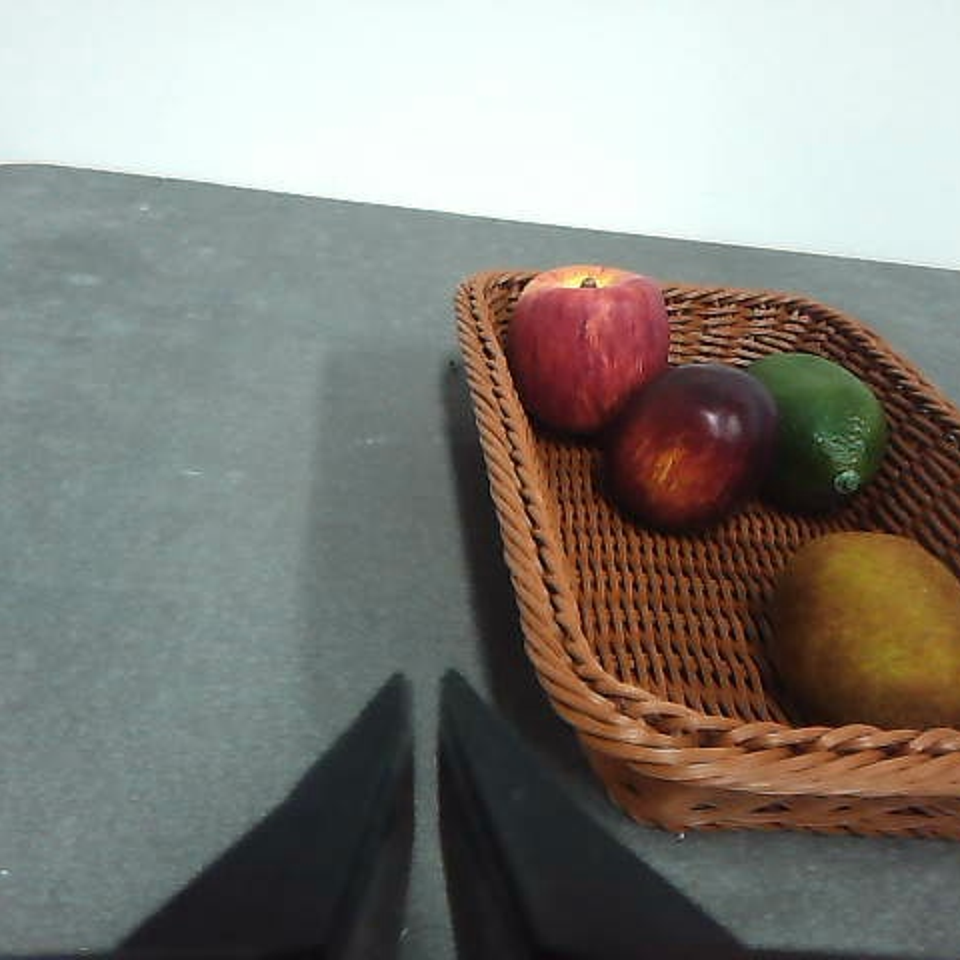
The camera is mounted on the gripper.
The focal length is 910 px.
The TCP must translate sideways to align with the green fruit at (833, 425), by 154 millimetres right.
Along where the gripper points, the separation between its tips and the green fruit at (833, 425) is 229 millimetres.
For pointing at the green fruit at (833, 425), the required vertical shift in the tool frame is down.
